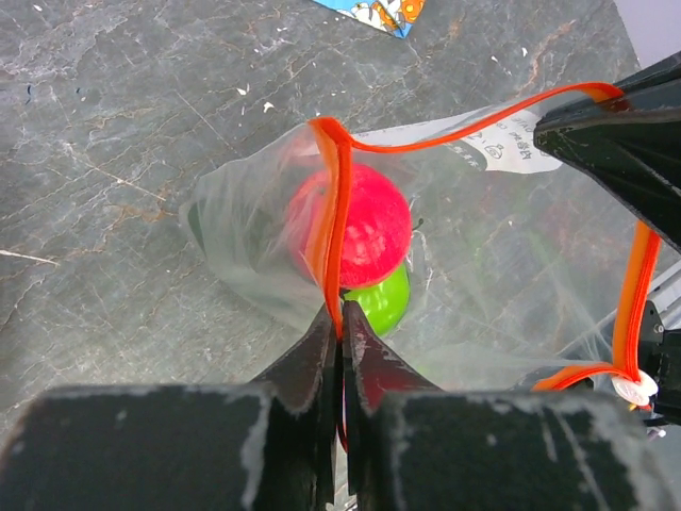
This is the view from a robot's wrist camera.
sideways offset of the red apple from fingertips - 0.8 in to the right
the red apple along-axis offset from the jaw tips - 3.4 in
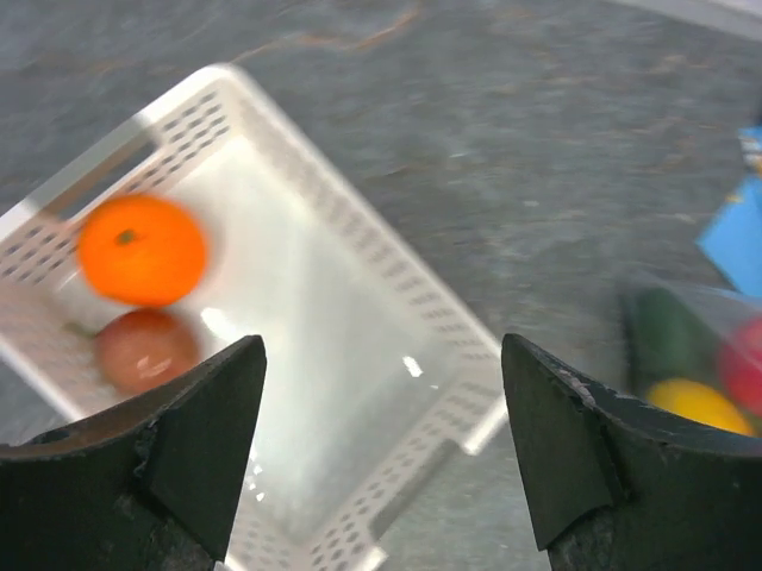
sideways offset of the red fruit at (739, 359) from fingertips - 10.2 in to the right
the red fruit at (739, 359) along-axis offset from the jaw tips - 3.5 in
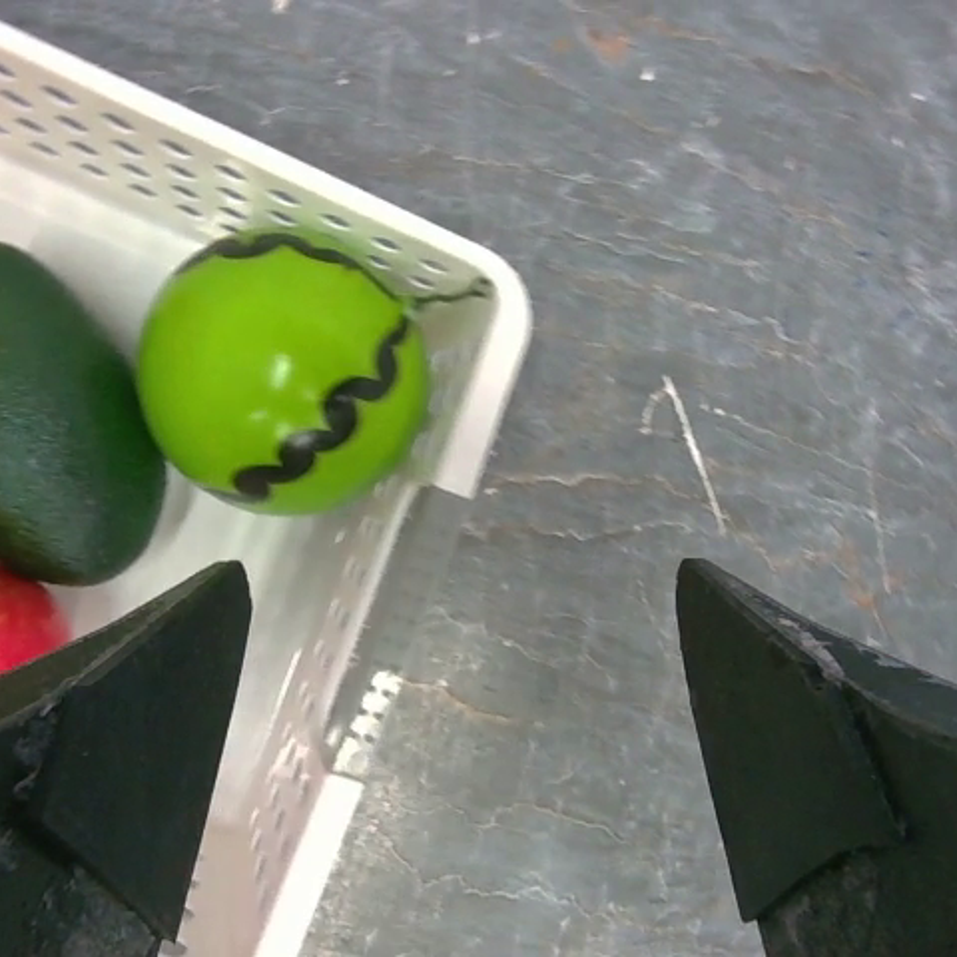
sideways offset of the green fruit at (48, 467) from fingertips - 4.3 in to the left
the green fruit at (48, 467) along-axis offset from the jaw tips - 2.1 in
